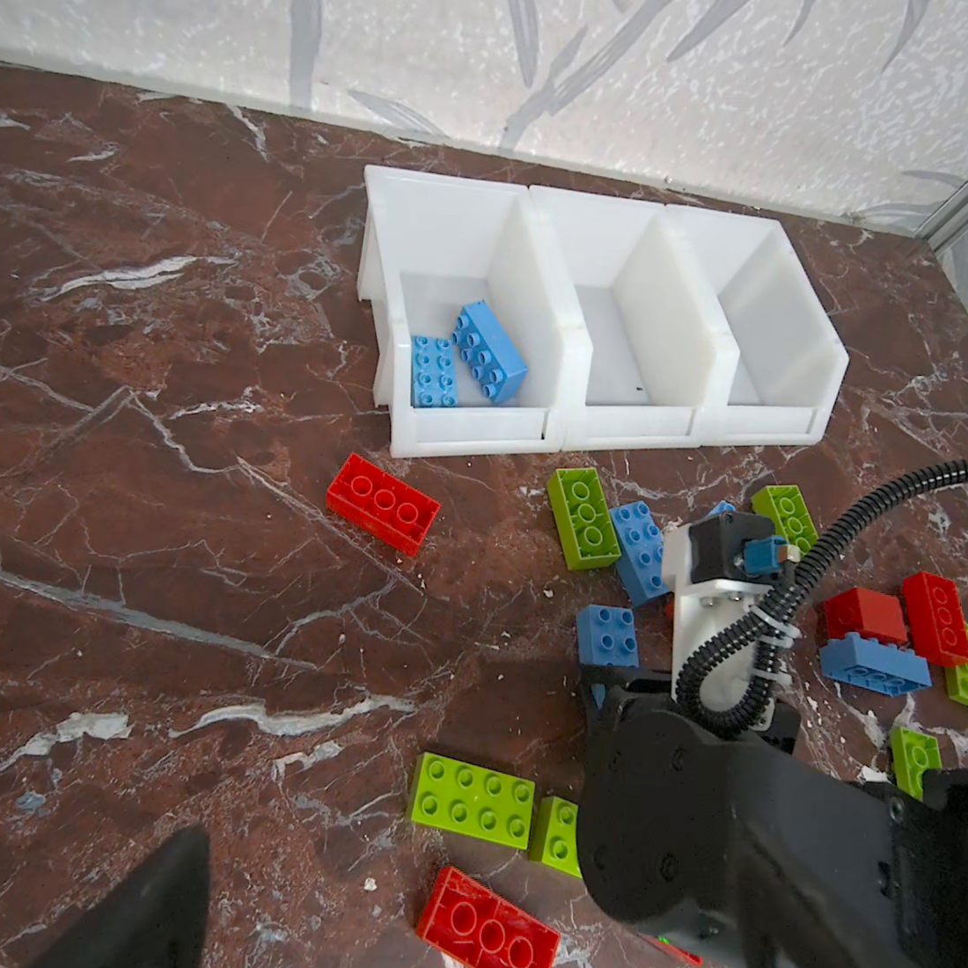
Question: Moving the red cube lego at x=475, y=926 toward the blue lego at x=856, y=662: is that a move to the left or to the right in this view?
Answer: right

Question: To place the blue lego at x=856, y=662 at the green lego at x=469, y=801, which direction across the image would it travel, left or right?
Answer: left

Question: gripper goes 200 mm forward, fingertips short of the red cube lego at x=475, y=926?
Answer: no

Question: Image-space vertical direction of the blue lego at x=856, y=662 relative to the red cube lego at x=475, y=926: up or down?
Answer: up

